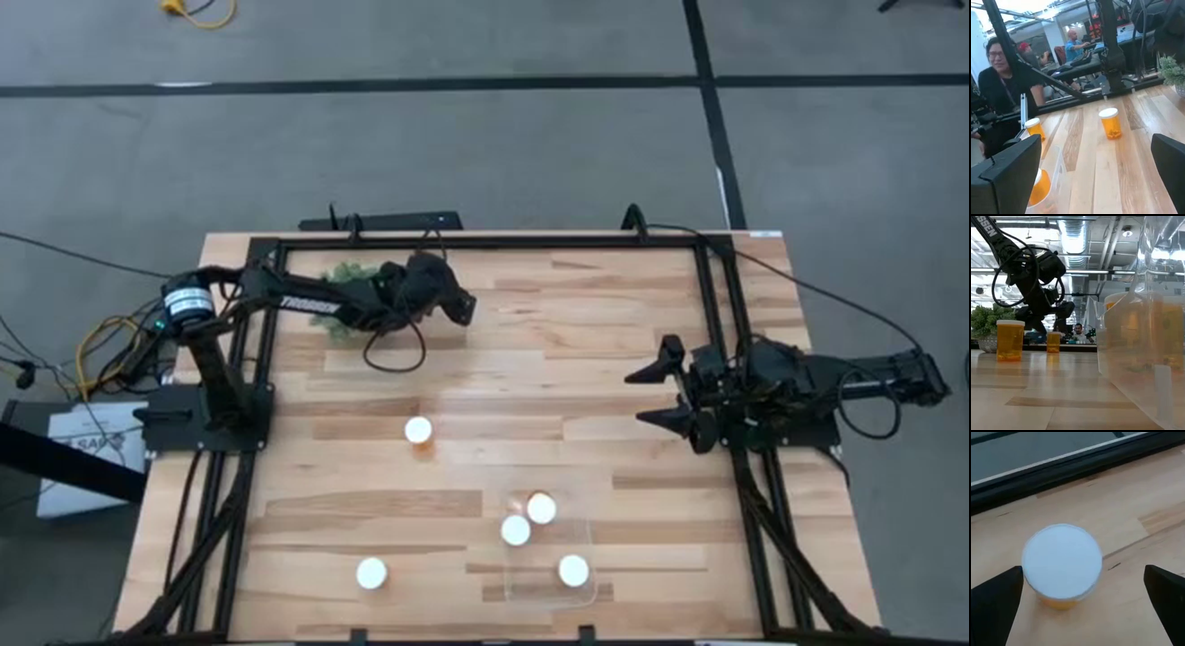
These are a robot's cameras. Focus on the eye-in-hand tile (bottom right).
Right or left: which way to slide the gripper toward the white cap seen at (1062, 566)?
left

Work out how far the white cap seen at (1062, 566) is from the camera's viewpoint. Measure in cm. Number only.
11

